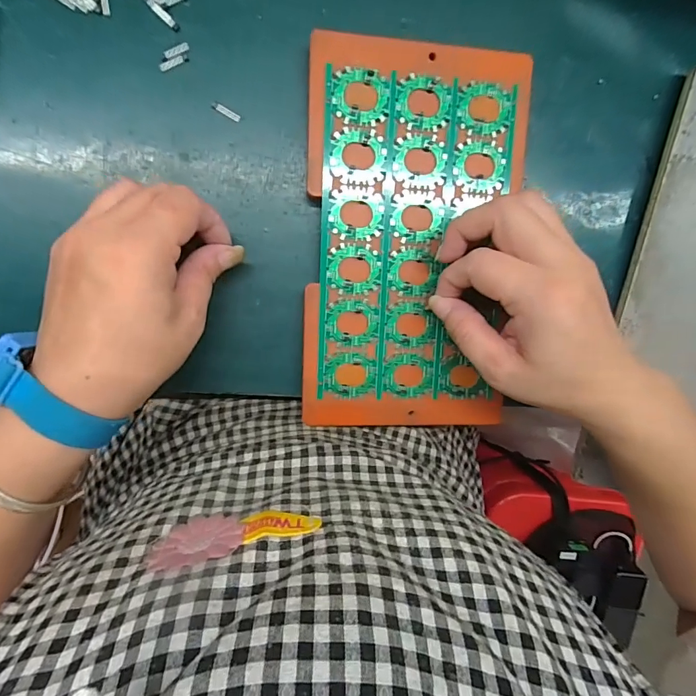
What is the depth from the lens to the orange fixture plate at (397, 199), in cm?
26.4
